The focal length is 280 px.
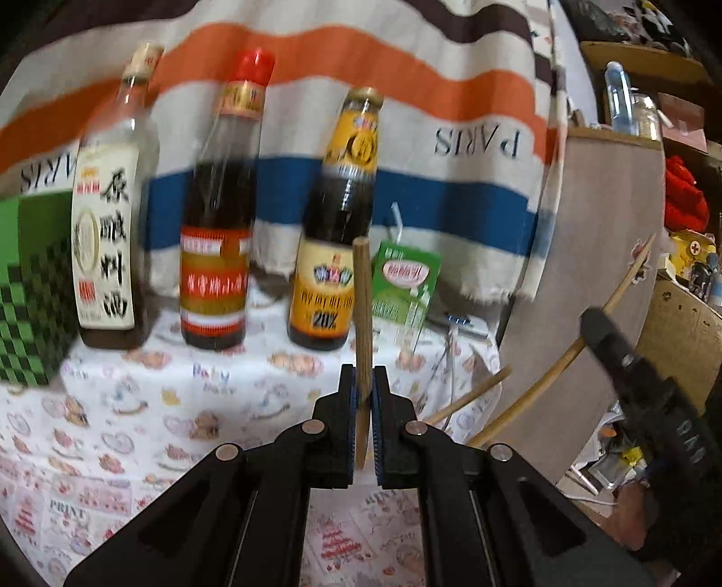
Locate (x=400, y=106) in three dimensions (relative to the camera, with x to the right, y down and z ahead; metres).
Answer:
(0.042, -0.200, 0.232)

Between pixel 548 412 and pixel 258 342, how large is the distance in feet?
1.233

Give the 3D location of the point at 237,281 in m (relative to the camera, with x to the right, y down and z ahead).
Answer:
(-0.096, -0.016, 0.203)

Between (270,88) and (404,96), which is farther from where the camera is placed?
(404,96)

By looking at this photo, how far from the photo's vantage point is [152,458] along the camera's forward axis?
17.5 centimetres

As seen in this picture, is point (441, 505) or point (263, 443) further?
point (263, 443)

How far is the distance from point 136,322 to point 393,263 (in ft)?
0.801

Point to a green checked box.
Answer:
(27, 307)

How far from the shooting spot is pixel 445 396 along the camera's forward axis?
0.339 meters

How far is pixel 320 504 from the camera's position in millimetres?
224

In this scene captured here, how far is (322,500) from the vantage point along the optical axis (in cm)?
22.9

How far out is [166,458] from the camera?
0.601 feet

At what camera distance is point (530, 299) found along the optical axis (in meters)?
0.315

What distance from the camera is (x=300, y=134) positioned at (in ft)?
0.665

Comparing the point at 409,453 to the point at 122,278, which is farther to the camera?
the point at 122,278

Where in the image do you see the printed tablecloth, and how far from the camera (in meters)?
[135, 406], 0.156 meters

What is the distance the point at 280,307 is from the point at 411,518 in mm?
277

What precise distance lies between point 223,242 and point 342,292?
4.20 inches

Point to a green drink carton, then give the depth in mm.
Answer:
(406, 280), 275 mm

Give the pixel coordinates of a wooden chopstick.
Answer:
(362, 293)

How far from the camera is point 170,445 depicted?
0.182 meters
